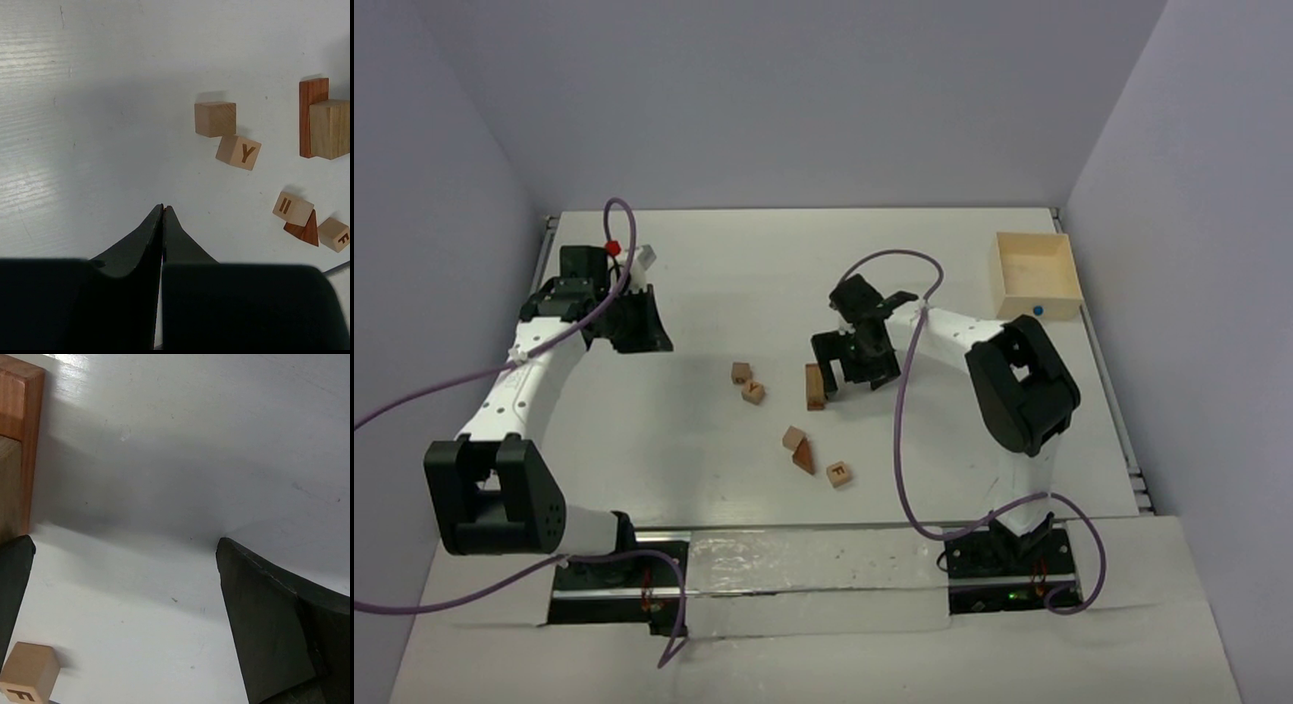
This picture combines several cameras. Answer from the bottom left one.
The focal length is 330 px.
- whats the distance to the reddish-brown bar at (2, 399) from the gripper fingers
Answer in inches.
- The fingertips are 3.1 inches from the reddish-brown bar at (2, 399).
